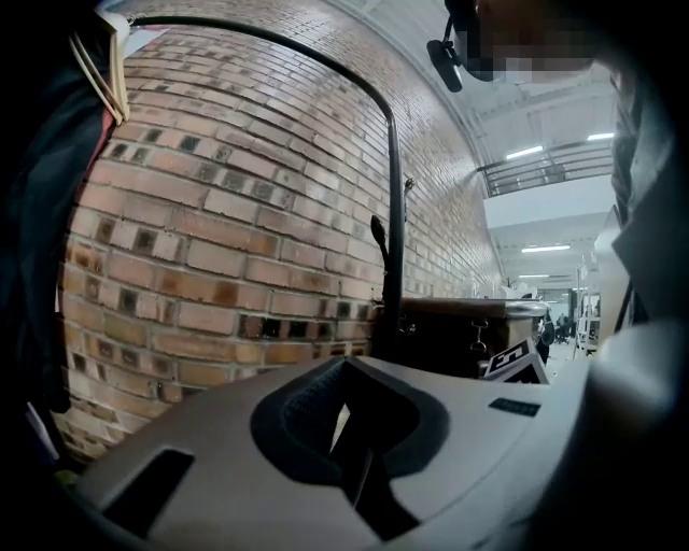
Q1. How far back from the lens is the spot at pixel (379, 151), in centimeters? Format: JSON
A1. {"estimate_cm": 59.4}

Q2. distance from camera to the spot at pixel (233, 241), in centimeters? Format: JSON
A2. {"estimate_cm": 30.0}

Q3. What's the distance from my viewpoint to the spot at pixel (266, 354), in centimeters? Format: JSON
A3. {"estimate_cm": 33.0}

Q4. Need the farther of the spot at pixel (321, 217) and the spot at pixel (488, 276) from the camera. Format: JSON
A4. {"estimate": "spot at pixel (488, 276)"}

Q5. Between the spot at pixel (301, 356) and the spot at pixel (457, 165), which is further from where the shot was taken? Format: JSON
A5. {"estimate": "spot at pixel (457, 165)"}

